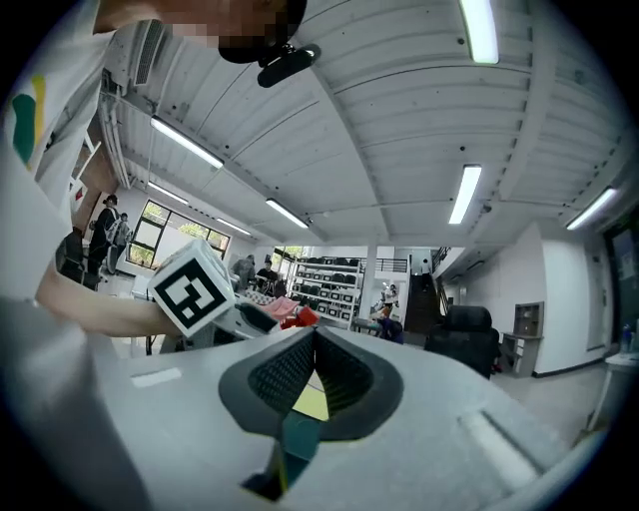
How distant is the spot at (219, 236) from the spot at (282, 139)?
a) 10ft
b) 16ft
b
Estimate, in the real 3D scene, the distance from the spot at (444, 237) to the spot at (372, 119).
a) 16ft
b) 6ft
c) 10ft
c
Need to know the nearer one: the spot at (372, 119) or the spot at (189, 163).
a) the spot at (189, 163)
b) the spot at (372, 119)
b
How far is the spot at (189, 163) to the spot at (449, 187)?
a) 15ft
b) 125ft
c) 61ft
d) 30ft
a
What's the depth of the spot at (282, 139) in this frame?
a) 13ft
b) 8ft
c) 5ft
c
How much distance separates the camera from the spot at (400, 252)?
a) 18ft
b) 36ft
a
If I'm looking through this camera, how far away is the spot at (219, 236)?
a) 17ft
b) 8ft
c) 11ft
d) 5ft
a
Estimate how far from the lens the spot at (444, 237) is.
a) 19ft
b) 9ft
b
